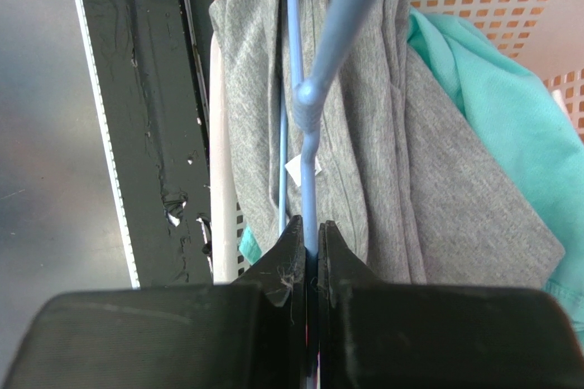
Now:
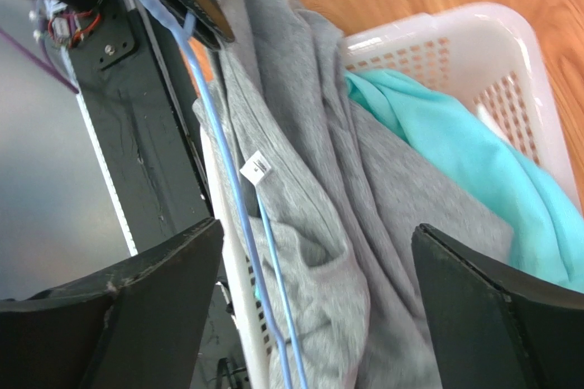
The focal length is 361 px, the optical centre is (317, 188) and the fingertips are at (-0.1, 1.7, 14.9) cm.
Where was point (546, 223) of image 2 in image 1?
out of view
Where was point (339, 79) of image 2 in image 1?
[402, 16]
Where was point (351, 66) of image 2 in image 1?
[418, 2]
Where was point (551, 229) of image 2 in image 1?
out of view
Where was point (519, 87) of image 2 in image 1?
out of view
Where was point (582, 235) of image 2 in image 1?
out of view
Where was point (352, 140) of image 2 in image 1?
[400, 101]
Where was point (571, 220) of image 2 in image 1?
out of view
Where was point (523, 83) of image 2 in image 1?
out of view
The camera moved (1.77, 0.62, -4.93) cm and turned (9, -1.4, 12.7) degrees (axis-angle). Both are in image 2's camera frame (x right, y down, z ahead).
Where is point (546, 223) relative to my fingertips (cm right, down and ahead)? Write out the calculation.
Same point in image 1: out of view, so can't triangulate
Depth by eye: about 22.3 cm
Right of the camera: about 14.3 cm
Down from the camera: about 2.2 cm
Offset = (right, down, depth) - fingertips = (14.3, 2.2, 22.3) - (-0.1, 1.7, 14.9) = (14.4, 0.5, 7.4) cm
Between the fingers? no
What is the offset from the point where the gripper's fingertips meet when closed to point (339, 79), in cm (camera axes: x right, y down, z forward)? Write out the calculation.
Same point in image 1: (402, 16)
Lens distortion: small
Without the rotation = (402, 16) rotated by (-9, 1.4, -12.7) degrees = (374, 66)
Parallax in x = 374 - 339 = 35 px
Pixels from centre = 374 - 317 = 57 px
Depth = (focal length * move right - pixels from centre * move ahead) / parallax = (361 * 1.77 - 57 * (-4.93)) / 35 = (638.97 - (-281.01)) / 35 = 919.98 / 35 = 26.3 cm
Right of the camera = (x - centre x) * depth / focal length = (339 - 317) * 26.3 / 361 = 1.6 cm
Down from the camera = (y - centre y) * depth / focal length = (79 - 188) * 26.3 / 361 = -7.9 cm
Offset = (right, down, depth) - fingertips = (1.6, -7.9, 26.3) - (-0.1, 1.7, 14.9) = (1.7, -9.6, 11.4) cm
Between the fingers? no
